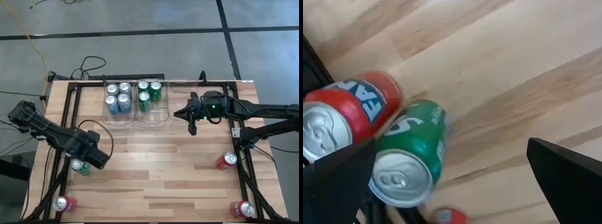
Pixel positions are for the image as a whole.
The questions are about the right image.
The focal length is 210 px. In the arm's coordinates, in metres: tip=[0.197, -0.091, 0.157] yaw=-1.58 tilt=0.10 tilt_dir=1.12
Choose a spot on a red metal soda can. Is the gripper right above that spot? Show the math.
Red metal soda can: at (342, 115)
Spot straight below the gripper: (452, 84)
Offset right in the image ≈ -0.084 m
Offset up in the image ≈ -0.003 m
Image right, in the arm's axes = (cos(yaw), sin(yaw)) = (cos(-1.58), sin(-1.58)) = (-0.009, -1.000)
Image up, in the arm's axes = (-sin(yaw), cos(yaw)) = (1.000, -0.009)
Move = offset right * image right + offset up * image up = -0.084 * (-0.009, -1.000) + (-0.003) * (1.000, -0.009) = (-0.002, 0.084) m
Goal = tip + move = (0.197, -0.091) + (-0.002, 0.084) = (0.195, -0.007) m
Length of the move = sqrt((-0.002)^2 + 0.084^2) = 0.084 m
Lined up (within 0.02 m)? 0.084 >= 0.02, so no
